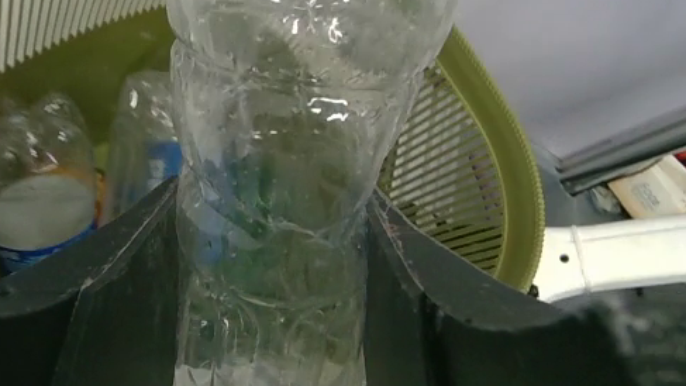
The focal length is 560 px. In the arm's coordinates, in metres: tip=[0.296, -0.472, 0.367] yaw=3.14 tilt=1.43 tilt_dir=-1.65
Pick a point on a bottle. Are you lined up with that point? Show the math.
Bottle: pixel (23, 161)
Where the gripper would land if it went straight down: (272, 192)
Error right in the image ~ -0.063 m
Error up in the image ~ 0.054 m
Image right, in the arm's axes = (cos(yaw), sin(yaw)) = (cos(3.14), sin(3.14)) = (-1.000, 0.002)
Image up, in the arm's axes = (-sin(yaw), cos(yaw)) = (-0.002, -1.000)
Move = error right * image right + error up * image up = -0.063 * (-1.000, 0.002) + 0.054 * (-0.002, -1.000) = (0.063, -0.054) m
New position = tip + move = (0.296, -0.472) + (0.063, -0.054) = (0.359, -0.526) m
Length of the move = sqrt(0.063**2 + (-0.054)**2) = 0.083 m
Lined up (within 0.02 m)? 0.083 >= 0.02, so no
